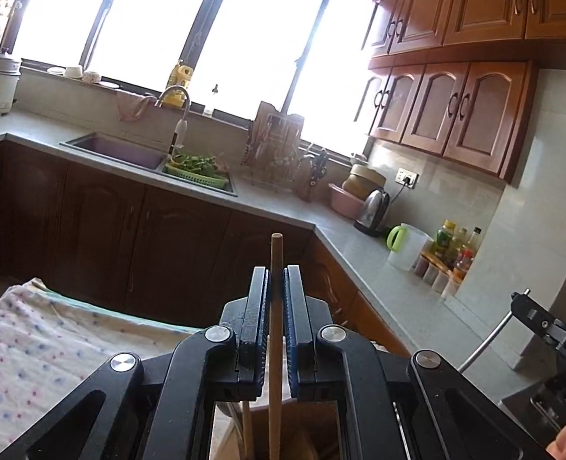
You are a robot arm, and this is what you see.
Q: what depth is the flowered cloth seen at 37,368 at
A: 0.29m
Q: Tell me if the point at 313,372 is nearer to the camera than 0.1m.
A: yep
Q: How far does the camera sit from the point at 354,145?
A: 2.01m
Q: Say the depth of the point at 445,231.
A: 1.22m
Q: How far is the flowered cloth seen at 37,368 to the point at 313,372?
A: 0.44m
Q: Please compare the point at 243,153 and the point at 80,323 and say which is nearer to the camera.
A: the point at 80,323
